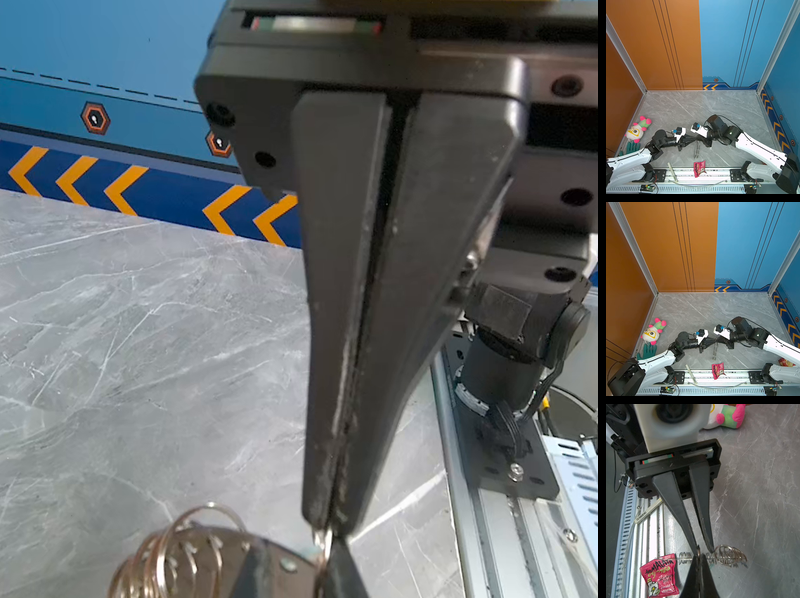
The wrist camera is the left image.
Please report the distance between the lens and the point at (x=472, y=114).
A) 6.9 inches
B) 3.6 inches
B) 3.6 inches

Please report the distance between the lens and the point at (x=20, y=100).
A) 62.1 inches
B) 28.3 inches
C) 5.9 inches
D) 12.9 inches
B) 28.3 inches

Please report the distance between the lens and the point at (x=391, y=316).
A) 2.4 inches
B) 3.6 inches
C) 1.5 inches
B) 3.6 inches

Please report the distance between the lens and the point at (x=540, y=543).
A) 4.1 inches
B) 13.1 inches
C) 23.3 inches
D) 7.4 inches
B) 13.1 inches

